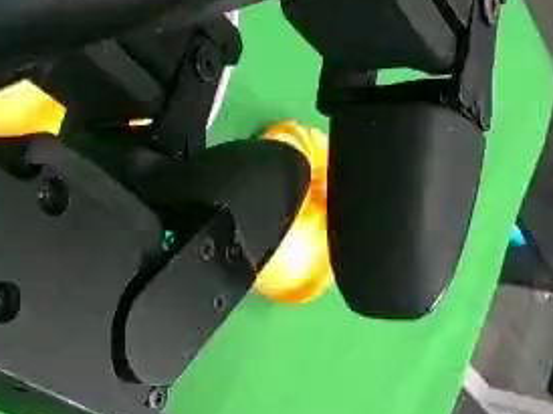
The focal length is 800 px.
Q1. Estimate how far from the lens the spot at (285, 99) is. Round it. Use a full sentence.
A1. The camera sees the spot at (285, 99) at a depth of 49 centimetres.

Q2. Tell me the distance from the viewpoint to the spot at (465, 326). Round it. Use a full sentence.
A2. The camera is separated from the spot at (465, 326) by 69 centimetres.

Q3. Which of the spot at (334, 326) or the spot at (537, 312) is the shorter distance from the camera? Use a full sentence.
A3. Out of the spot at (334, 326) and the spot at (537, 312), closest to the camera is the spot at (334, 326).

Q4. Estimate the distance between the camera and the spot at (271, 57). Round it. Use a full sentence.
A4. The photo places the spot at (271, 57) at a depth of 48 centimetres.

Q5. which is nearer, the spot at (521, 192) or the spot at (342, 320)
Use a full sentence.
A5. From the camera's viewpoint, the closer of the spot at (521, 192) and the spot at (342, 320) is the spot at (342, 320).

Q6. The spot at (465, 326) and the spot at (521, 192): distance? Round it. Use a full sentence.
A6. As the crow flies, the spot at (465, 326) to the spot at (521, 192) is 15 centimetres.

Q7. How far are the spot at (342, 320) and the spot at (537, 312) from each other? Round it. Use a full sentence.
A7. The 3D distance between the spot at (342, 320) and the spot at (537, 312) comes to 210 centimetres.

